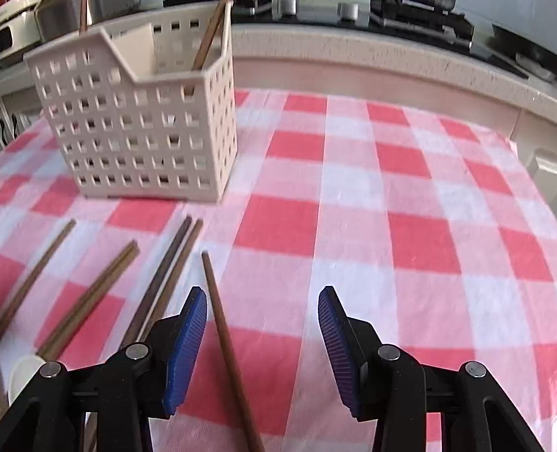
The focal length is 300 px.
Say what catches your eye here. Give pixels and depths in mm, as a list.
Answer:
- red-checked cloth (405, 242): 212 mm
- loose brown wooden chopstick (235, 379): 142 mm
- beige perforated plastic basket (143, 115): 180 mm

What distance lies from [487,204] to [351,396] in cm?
26.4

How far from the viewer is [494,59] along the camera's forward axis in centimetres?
40.9

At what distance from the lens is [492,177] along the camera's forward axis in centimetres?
28.1

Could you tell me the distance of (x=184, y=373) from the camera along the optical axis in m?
0.083

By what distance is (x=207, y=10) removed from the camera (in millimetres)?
188

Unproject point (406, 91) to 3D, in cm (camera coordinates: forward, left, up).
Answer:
(37.9, -19.0, 19.6)

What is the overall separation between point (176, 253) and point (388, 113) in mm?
335

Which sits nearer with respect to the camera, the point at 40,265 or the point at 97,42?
the point at 97,42

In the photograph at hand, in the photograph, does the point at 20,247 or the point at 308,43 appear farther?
the point at 308,43

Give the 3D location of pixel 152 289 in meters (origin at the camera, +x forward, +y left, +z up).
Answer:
(0.178, 0.080, -0.041)

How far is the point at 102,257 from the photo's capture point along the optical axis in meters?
0.196

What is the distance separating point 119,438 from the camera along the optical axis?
4.5cm

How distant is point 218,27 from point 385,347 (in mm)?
231

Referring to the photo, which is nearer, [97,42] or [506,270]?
[97,42]

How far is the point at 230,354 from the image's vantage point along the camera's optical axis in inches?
5.98

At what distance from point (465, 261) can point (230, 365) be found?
183mm

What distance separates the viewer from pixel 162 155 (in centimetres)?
20.3
